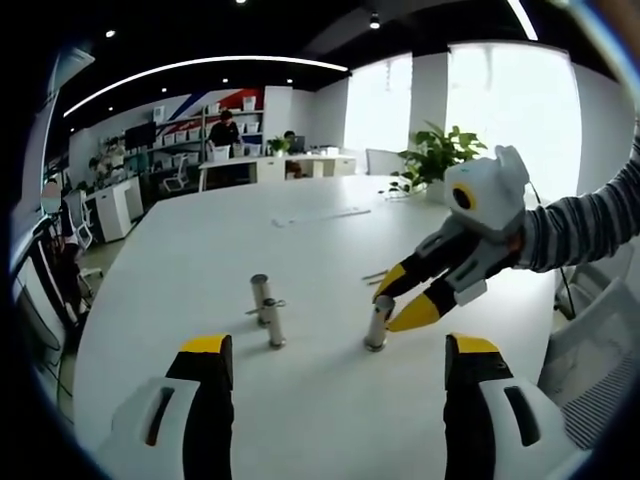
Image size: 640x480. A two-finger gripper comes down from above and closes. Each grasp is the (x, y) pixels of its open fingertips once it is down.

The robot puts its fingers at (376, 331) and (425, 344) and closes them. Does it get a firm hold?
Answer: No

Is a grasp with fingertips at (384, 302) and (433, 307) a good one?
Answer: No

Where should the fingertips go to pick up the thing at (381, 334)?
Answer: [[350, 320], [408, 327]]

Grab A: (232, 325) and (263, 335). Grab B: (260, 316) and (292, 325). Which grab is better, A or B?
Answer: B

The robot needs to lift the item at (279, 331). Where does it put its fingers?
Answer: [[254, 327], [291, 321]]

